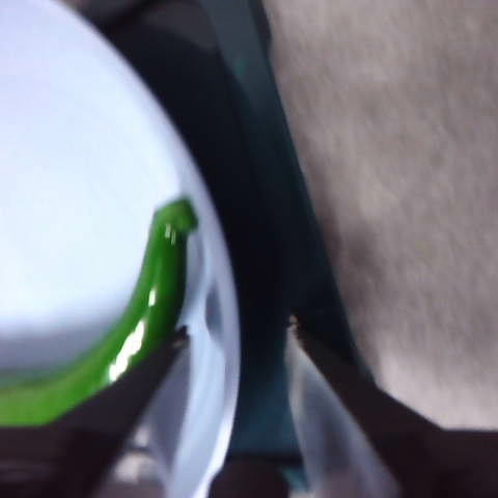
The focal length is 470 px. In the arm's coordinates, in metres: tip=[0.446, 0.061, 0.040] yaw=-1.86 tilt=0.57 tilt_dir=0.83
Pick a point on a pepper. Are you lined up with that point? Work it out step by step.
Pepper: pixel (57, 385)
Going straight down, the gripper lands at: (248, 357)
Gap right in the image ≈ -0.060 m
Gap up in the image ≈ -0.018 m
Image right, in the arm's axes = (cos(yaw), sin(yaw)) = (cos(-1.86), sin(-1.86)) = (-0.285, -0.958)
Image up, in the arm's axes = (-sin(yaw), cos(yaw)) = (0.958, -0.285)
Move = gap right * image right + gap up * image up = -0.060 * (-0.285, -0.958) + (-0.018) * (0.958, -0.285) = (0.000, 0.063) m
Target = tip + move = (0.446, 0.061) + (0.000, 0.063) = (0.446, 0.124) m
Length of the move = sqrt(0.000^2 + 0.063^2) = 0.063 m
Lined up (within 0.02 m)? 0.063 >= 0.02, so no
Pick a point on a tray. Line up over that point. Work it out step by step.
Tray: pixel (253, 208)
Going straight down, the gripper lands at: (248, 357)
Gap right in the image ≈ -0.007 m
Gap up in the image ≈ 0.039 m
Image right, in the arm's axes = (cos(yaw), sin(yaw)) = (cos(-1.86), sin(-1.86)) = (-0.285, -0.958)
Image up, in the arm's axes = (-sin(yaw), cos(yaw)) = (0.958, -0.285)
Move = gap right * image right + gap up * image up = -0.007 * (-0.285, -0.958) + 0.039 * (0.958, -0.285) = (0.039, -0.004) m
Target = tip + move = (0.446, 0.061) + (0.039, -0.004) = (0.485, 0.057) m
Length of the move = sqrt(0.039^2 + (-0.004)^2) = 0.039 m
Lined up already (within 0.02 m)? 0.039 >= 0.02, so no
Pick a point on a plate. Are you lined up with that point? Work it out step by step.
Plate: pixel (5, 156)
Going straight down, the gripper lands at: (248, 357)
Gap right in the image ≈ -0.102 m
Gap up in the image ≈ 0.054 m
Image right, in the arm's axes = (cos(yaw), sin(yaw)) = (cos(-1.86), sin(-1.86)) = (-0.285, -0.958)
Image up, in the arm's axes = (-sin(yaw), cos(yaw)) = (0.958, -0.285)
Move = gap right * image right + gap up * image up = -0.102 * (-0.285, -0.958) + 0.054 * (0.958, -0.285) = (0.081, 0.082) m
Target = tip + move = (0.446, 0.061) + (0.081, 0.082) = (0.527, 0.143) m
Length of the move = sqrt(0.081^2 + 0.082^2) = 0.115 m
Lined up (within 0.02 m)? 0.115 >= 0.02, so no
